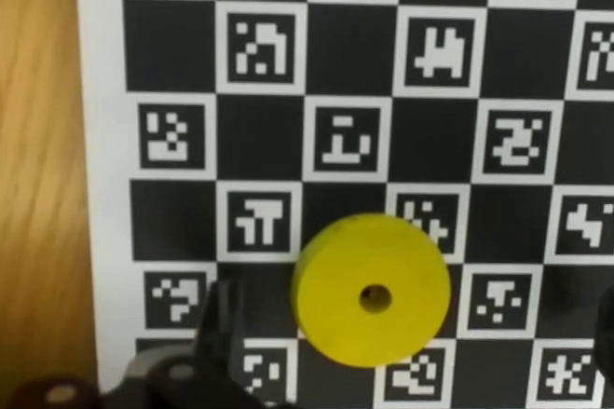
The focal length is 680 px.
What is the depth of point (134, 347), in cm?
16.8
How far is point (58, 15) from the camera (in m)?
0.156
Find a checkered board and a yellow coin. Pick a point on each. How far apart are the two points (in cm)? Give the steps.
Checkered board: at (546, 62), depth: about 15.5 cm
Yellow coin: at (372, 275), depth: about 15.7 cm
Offset in the image plane: about 6.2 cm
Depth offset = 15.7 - 15.5 = 0.2 cm
Total distance = sqrt(offset in the image plane^2 + depth offset^2) = sqrt(6.2^2 + 0.2^2) = 6.2 cm
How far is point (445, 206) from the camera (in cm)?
16.3
